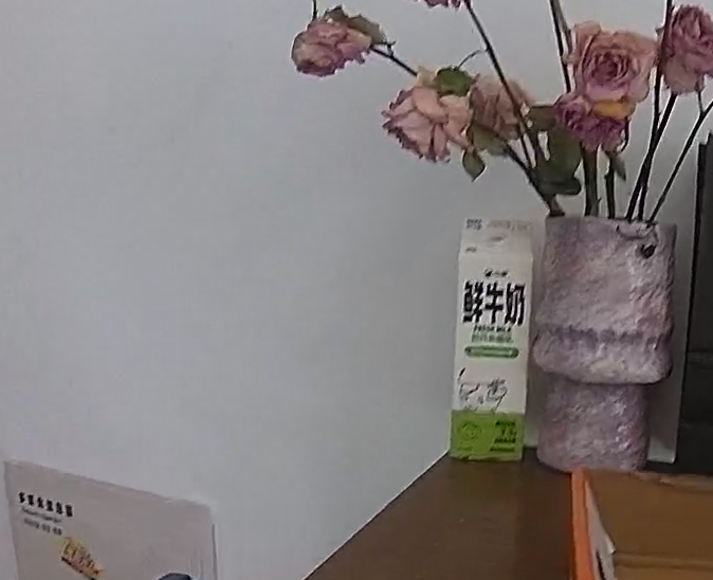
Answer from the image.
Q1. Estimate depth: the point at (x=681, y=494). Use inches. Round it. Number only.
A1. 19

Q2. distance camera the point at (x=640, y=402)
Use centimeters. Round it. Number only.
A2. 70

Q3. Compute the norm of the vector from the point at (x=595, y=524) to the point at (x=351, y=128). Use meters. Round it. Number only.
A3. 0.58

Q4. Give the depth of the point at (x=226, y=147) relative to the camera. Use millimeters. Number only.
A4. 966

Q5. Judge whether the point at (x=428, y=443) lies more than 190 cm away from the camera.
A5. No.

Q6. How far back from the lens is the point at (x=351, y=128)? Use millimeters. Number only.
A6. 897

